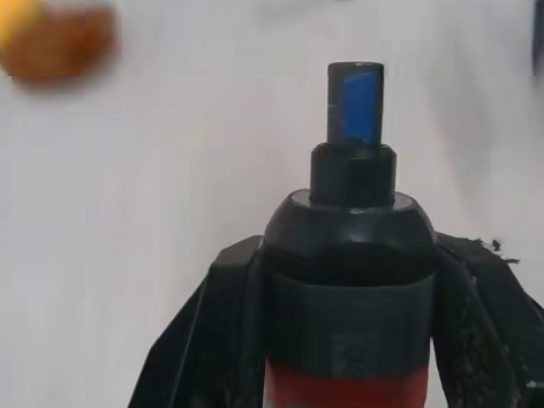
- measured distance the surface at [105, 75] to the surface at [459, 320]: 0.366 metres
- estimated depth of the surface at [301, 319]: 0.082 metres
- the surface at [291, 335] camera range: 0.085 metres
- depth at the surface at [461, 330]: 0.074 metres
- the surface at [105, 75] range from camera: 0.377 metres
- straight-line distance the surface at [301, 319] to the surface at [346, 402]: 0.018 metres
